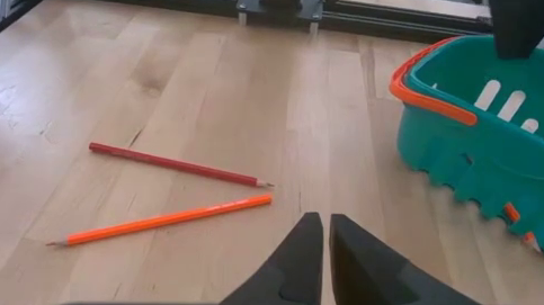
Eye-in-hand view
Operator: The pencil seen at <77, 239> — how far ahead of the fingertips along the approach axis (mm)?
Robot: 144 mm
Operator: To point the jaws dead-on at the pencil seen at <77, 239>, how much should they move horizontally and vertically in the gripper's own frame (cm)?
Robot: left 16.8 cm, down 8.3 cm
